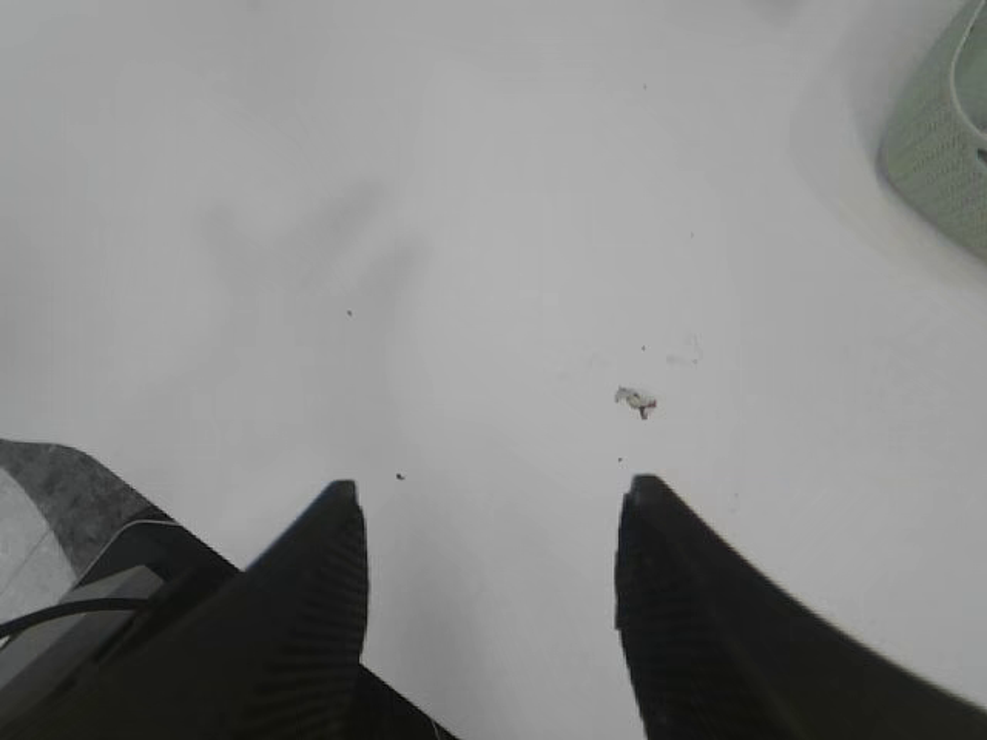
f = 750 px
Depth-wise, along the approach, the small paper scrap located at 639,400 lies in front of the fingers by 281 millimetres.
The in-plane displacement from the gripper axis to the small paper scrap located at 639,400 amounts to 92 millimetres to the right and 139 millimetres down.
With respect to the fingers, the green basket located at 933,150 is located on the right.
